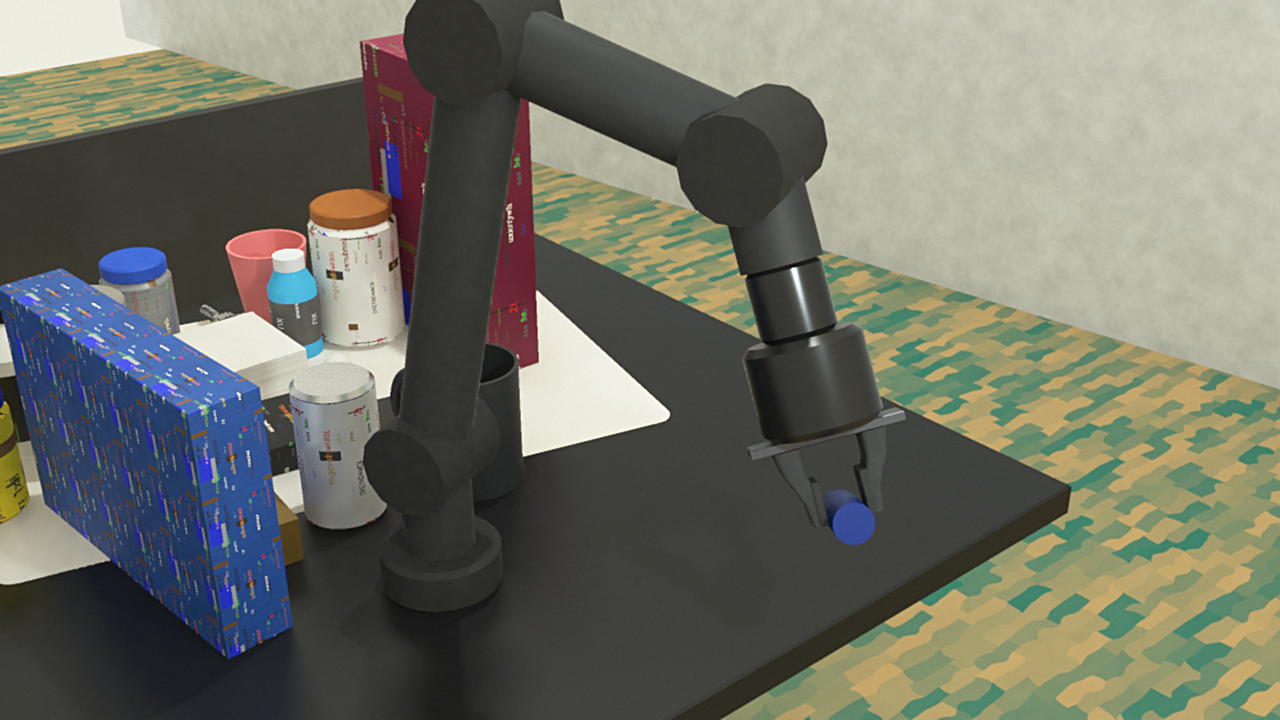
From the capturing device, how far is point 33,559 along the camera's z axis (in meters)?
1.093

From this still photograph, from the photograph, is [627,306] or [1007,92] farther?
[1007,92]

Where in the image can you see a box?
(151,456)

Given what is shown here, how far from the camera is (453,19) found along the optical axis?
2.676 ft

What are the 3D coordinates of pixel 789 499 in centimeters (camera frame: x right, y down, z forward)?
(12.4, 11.5, 116.8)

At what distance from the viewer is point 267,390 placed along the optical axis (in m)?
1.304

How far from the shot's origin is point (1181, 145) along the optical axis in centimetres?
303.7

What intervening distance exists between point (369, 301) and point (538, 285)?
230mm

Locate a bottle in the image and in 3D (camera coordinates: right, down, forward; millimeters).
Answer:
(295, 301), at (-334, -57, 1371)

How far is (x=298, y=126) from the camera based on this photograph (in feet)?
5.952

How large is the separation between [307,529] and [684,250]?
2.727 meters

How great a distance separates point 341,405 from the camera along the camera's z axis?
1.074 meters

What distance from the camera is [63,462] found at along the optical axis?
3.594ft

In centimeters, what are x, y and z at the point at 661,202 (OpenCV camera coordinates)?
(6.3, -46.0, 412.6)

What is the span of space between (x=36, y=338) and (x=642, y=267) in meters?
2.691

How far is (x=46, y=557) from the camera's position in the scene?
1095 mm

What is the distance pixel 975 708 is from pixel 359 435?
1.365 metres

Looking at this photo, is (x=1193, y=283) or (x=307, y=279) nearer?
(x=307, y=279)

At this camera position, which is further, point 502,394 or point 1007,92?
point 1007,92
